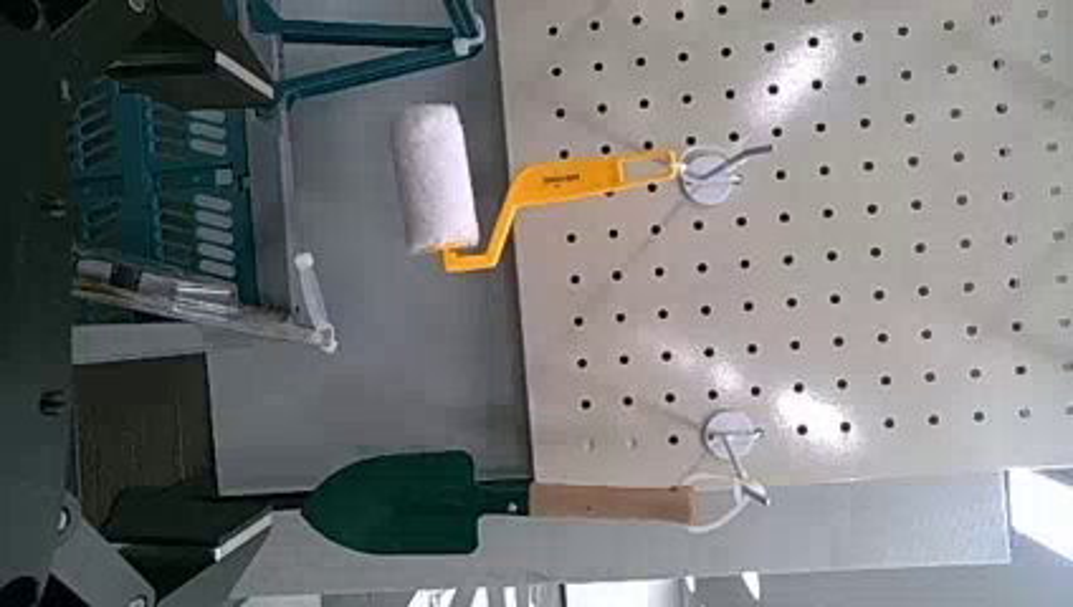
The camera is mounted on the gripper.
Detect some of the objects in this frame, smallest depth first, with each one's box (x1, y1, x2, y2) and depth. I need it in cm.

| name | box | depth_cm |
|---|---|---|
| yellow paint roller | [392, 104, 681, 273] | 29.5 |
| white pegboard | [499, 0, 1073, 486] | 36.5 |

